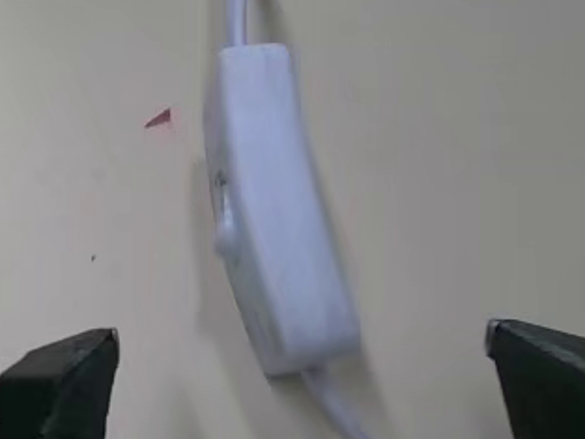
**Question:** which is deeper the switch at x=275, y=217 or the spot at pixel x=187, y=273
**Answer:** The spot at pixel x=187, y=273

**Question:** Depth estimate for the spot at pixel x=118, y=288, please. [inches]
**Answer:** 6.4 in

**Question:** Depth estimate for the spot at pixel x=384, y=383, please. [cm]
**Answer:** 15.5 cm

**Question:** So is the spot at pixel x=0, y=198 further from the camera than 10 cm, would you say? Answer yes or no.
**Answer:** Yes

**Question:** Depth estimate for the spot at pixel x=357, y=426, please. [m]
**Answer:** 0.148 m

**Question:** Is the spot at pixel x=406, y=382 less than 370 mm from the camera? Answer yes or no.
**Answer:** Yes

